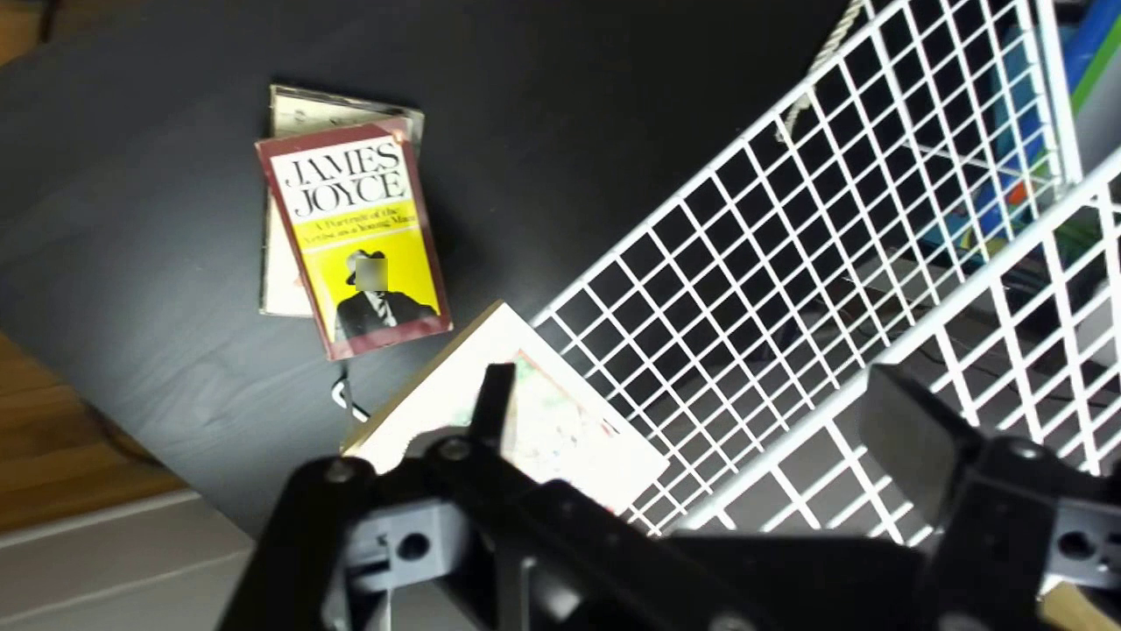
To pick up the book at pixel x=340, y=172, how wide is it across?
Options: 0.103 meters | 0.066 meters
0.103 meters
